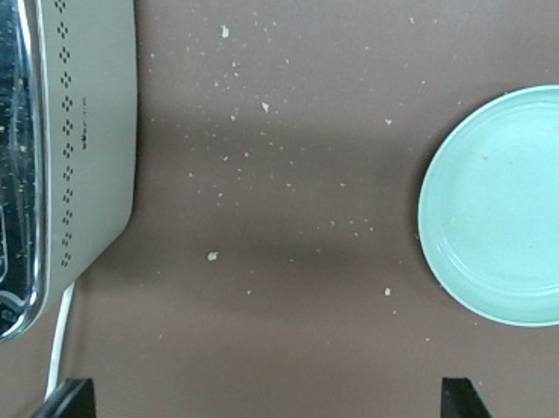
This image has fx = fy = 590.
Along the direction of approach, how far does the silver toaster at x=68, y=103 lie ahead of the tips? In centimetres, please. 16.3 centimetres
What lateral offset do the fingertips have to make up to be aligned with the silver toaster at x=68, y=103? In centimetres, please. Left: 12.0 centimetres
